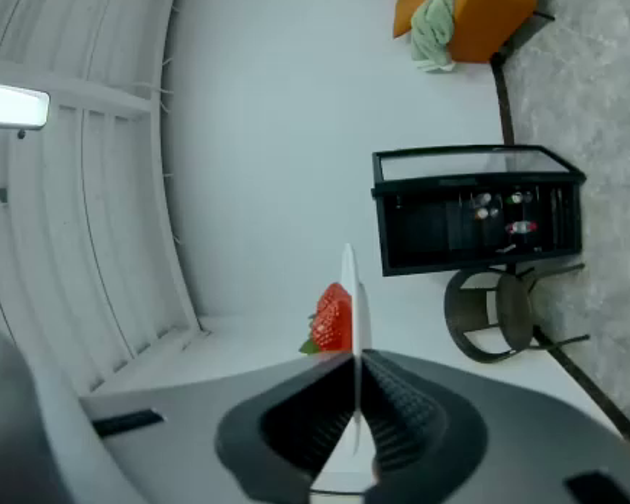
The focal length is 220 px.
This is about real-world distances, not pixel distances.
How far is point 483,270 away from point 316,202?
1.147 metres

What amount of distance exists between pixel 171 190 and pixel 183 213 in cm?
23.9

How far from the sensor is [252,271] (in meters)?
1.740

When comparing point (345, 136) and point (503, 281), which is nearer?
point (503, 281)

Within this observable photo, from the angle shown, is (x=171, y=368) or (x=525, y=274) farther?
(x=171, y=368)

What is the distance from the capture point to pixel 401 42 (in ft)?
3.526

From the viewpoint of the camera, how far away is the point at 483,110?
1055 millimetres

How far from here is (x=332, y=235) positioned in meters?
1.521

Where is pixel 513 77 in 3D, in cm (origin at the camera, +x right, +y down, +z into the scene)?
(129.9, -120.8, 84.5)

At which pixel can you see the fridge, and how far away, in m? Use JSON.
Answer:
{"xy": [477, 210], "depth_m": 0.939}

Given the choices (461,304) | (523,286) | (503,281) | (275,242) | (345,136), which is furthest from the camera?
(275,242)

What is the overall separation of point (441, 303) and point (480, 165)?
3.285ft

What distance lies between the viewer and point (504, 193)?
2.763 ft

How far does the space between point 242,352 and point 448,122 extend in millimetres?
2193

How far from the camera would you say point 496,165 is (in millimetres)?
863

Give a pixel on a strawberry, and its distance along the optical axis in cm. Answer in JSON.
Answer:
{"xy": [335, 319], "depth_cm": 12.4}

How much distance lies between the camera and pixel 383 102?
1225mm

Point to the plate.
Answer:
(349,286)

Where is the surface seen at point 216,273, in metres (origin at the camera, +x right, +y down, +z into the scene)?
(-0.829, 0.179, 1.834)

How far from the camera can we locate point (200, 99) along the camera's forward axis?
1.536m
